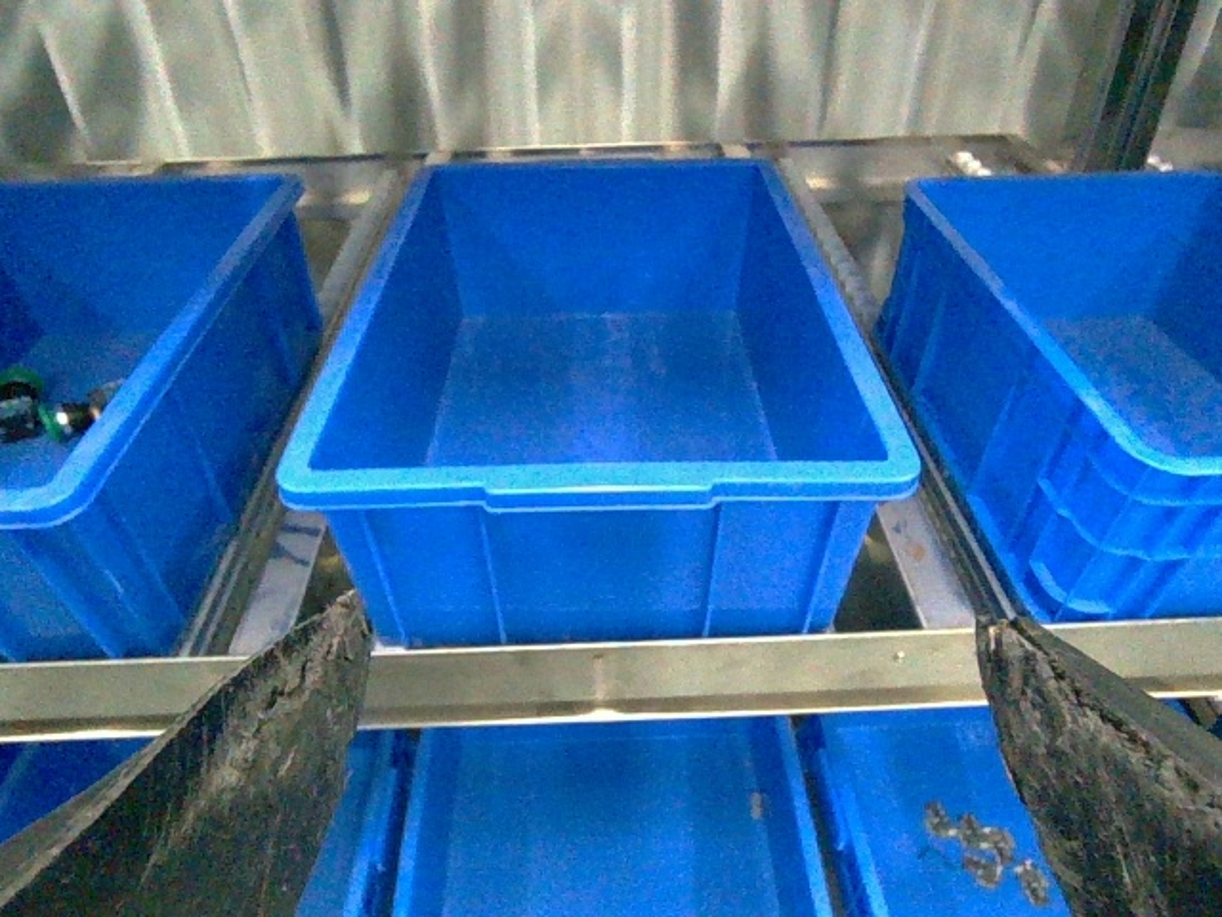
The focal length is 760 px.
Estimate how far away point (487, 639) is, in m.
0.50
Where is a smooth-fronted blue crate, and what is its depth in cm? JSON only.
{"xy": [600, 415], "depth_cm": 73.2}
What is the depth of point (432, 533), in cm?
43.3
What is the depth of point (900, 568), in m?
0.53
